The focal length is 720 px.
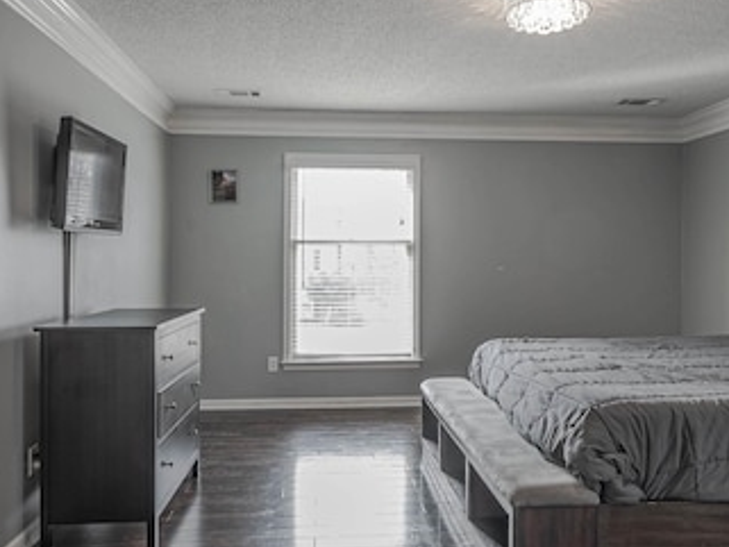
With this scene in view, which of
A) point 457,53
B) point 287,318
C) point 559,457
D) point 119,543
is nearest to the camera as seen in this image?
point 559,457

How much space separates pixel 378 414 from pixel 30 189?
3.32m

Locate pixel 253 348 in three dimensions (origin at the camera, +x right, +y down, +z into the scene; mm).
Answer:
(-922, 630, 5968)

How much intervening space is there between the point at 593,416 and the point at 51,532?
7.67ft

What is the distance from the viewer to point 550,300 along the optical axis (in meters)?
6.19

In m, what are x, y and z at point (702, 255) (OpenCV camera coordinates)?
(2.82, -0.14, 5.98)

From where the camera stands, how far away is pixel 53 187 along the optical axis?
3418 mm

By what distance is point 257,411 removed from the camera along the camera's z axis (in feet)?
19.3

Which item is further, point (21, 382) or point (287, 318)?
point (287, 318)

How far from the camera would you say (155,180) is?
18.1 ft

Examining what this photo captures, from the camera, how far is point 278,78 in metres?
4.86

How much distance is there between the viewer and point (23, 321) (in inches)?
122

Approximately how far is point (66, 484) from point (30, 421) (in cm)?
33

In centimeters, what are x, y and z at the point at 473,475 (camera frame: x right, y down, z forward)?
(49, 90, 316)

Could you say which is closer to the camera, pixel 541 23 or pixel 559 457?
pixel 559 457

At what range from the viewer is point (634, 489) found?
2405 millimetres

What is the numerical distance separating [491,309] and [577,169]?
4.67ft

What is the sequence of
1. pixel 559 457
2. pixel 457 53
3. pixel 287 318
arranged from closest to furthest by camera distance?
pixel 559 457
pixel 457 53
pixel 287 318

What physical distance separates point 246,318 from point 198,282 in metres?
0.49

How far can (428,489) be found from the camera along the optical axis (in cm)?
378

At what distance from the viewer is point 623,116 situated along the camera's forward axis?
6.05 m

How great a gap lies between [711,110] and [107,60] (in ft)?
14.7

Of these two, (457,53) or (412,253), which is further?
(412,253)
